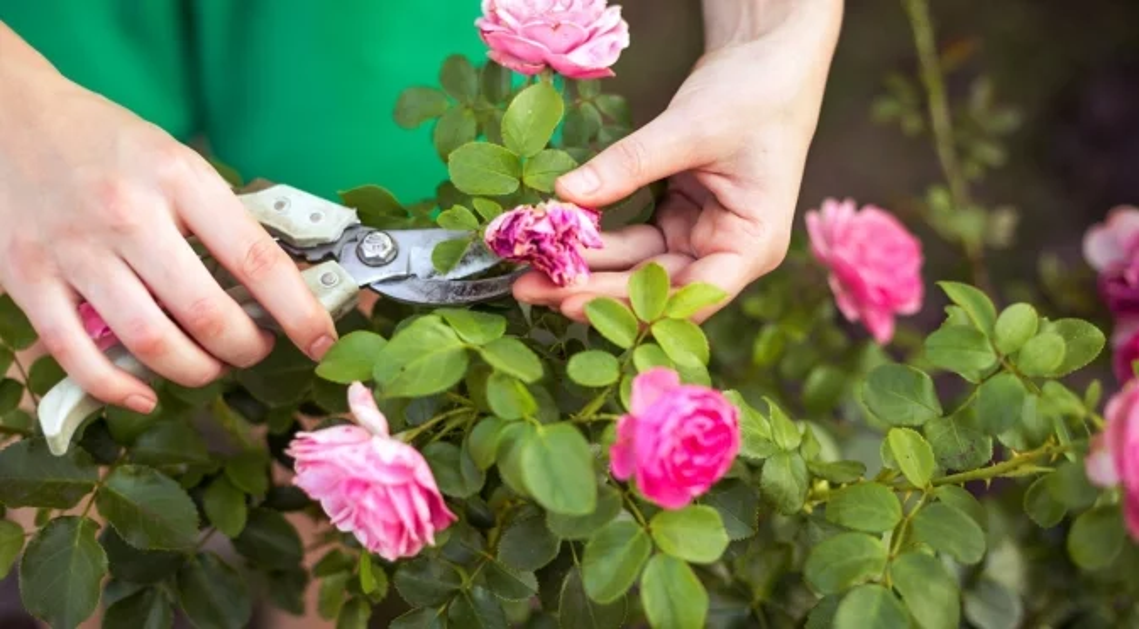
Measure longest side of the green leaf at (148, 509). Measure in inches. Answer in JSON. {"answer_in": 1.7}
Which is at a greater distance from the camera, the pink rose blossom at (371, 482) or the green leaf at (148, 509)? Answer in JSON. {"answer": "green leaf"}
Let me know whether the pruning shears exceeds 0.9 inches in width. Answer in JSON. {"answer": true}
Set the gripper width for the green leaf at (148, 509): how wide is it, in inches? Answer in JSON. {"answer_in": 1.2}
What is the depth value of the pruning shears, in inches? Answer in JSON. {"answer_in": 26.9}
